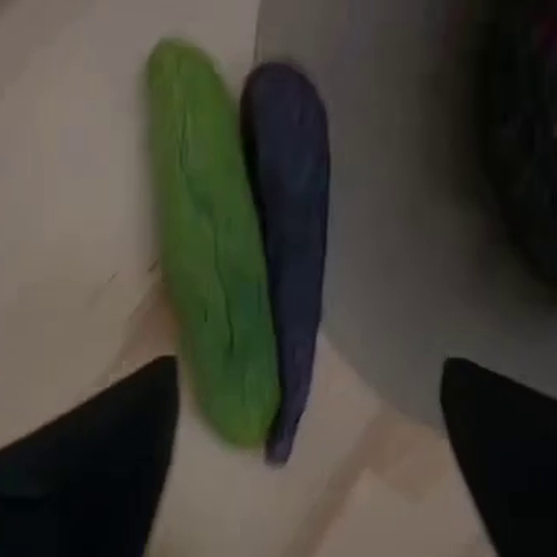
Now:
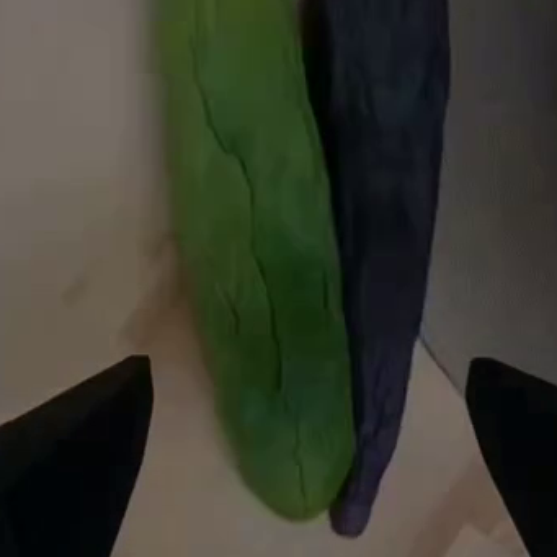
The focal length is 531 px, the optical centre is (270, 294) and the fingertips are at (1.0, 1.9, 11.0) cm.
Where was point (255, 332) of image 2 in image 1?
[217, 320]
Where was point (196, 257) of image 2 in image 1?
[178, 272]
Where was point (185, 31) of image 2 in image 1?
[175, 136]
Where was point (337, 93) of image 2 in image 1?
[262, 175]
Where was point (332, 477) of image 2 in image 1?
[264, 418]
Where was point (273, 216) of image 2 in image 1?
[225, 248]
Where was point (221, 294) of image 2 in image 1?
[196, 296]
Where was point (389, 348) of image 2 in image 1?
[301, 334]
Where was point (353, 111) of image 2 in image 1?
[274, 185]
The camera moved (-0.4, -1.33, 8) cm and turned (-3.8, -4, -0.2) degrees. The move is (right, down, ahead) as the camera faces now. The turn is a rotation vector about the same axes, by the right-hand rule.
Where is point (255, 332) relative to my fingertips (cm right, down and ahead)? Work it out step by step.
Same point in image 1: (217, 320)
Lens distortion: small
Without the rotation = (217, 320) rotated by (3.8, 4, 0.2) degrees = (254, 285)
Parallax in y = 285 − 332 = -47 px
Pixels from centre = 285 − 294 = -9 px
Depth = (focal length × move down − pixels from centre × move ahead) / parallax = (531 × (-1.33) − (-9) × 8) / (-47) = (-706.23 − (-72)) / (-47) = -634.23 / (-47) = 13.5 cm
Right of the camera = (x − centre x) × depth / focal length = (255 − 270) × 13.5 / 531 = -0.4 cm
Down from the camera = (y − centre y) × depth / focal length = (332 − 294) × 13.5 / 531 = 1.0 cm
Offset = (right, down, depth) − fingertips = (-0.4, 1.0, 13.5) − (1.0, 1.9, 11.0) = (-1.4, -0.9, 2.5) cm
Is that point where the fingertips would close? no
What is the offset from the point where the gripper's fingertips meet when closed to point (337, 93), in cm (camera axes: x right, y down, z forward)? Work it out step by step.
Same point in image 1: (262, 175)
Lens distortion: small
Without the rotation = (262, 175) rotated by (3.8, 4, 0.2) degrees = (300, 137)
Parallax in y = 137 − 93 = 44 px
Pixels from centre = 137 − 294 = -157 px
Depth = (focal length × move down − pixels from centre × move ahead) / parallax = (531 × (-1.33) − (-157) × 8) / 44 = (-706.23 − (-1256)) / 44 = 549.77 / 44 = 12.5 cm
Right of the camera = (x − centre x) × depth / focal length = (337 − 270) × 12.5 / 531 = 1.6 cm
Down from the camera = (y − centre y) × depth / focal length = (93 − 294) × 12.5 / 531 = -4.7 cm
Offset = (right, down, depth) − fingertips = (1.6, -4.7, 12.5) − (1.0, 1.9, 11.0) = (0.6, -6.6, 1.5) cm
Is that point where the fingertips would close? no
